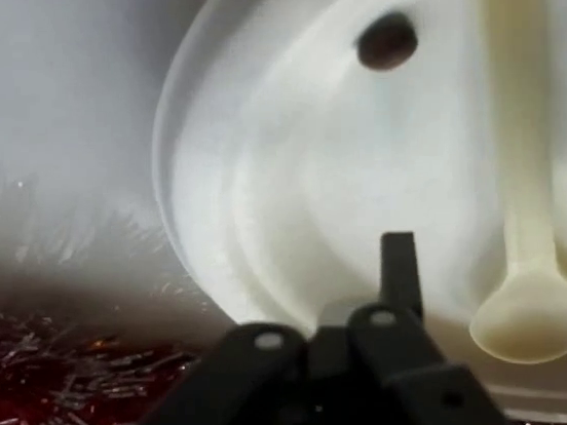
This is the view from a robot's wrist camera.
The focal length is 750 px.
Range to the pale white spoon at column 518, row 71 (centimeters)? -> I'd say 13.1 cm.
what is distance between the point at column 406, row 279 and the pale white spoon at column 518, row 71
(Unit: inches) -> They're about 1.7 in apart.
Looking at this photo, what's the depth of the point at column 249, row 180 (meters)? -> 0.154 m or so.
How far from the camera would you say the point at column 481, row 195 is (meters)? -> About 0.172 m.
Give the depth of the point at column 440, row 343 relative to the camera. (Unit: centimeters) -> Depth: 22.7 cm.
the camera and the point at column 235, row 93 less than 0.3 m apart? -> Yes.
